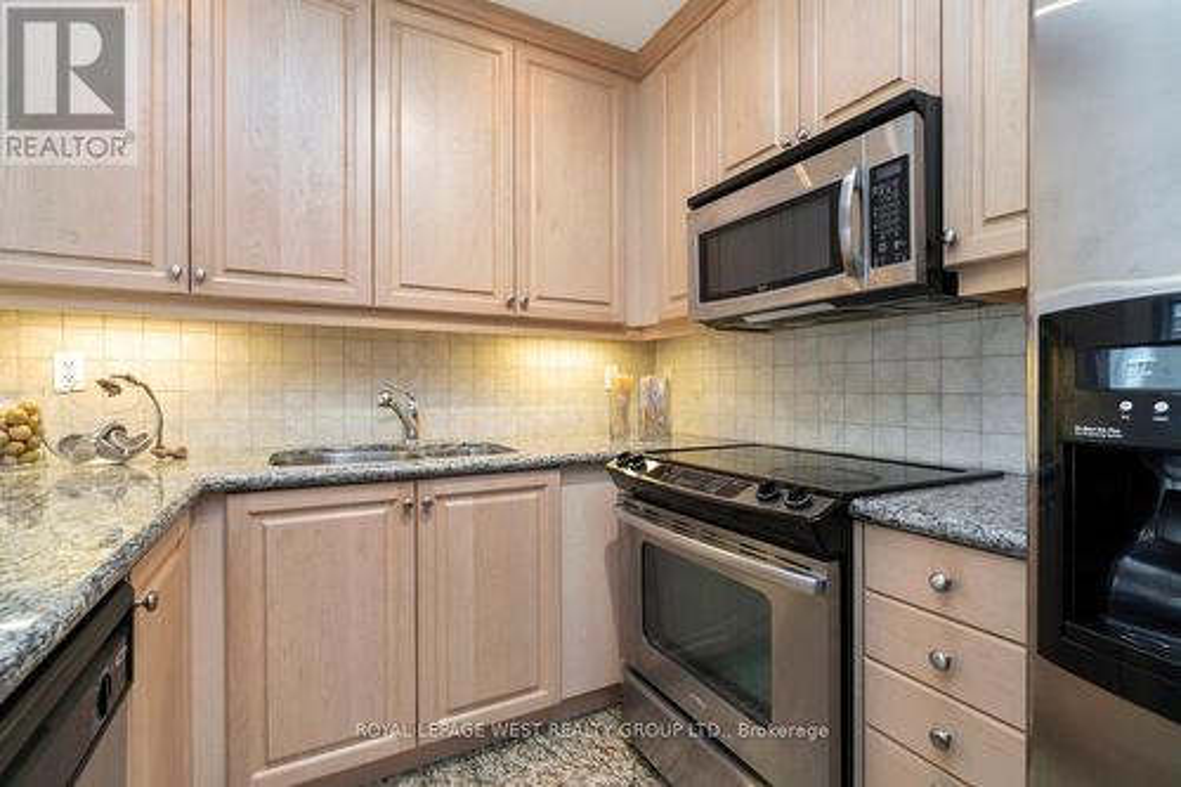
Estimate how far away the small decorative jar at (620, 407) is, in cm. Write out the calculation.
Endpoints: (622, 372), (618, 442)
True size ≈ 27.7 cm
Size in pixels = √((622 - 618)² + (442 - 372)²) = 70 px
Focal length ≈ 590 px
Distance from the camera = focal length × true size / size in pixels = 590 × 27.7 / 70 = 233.5 cm
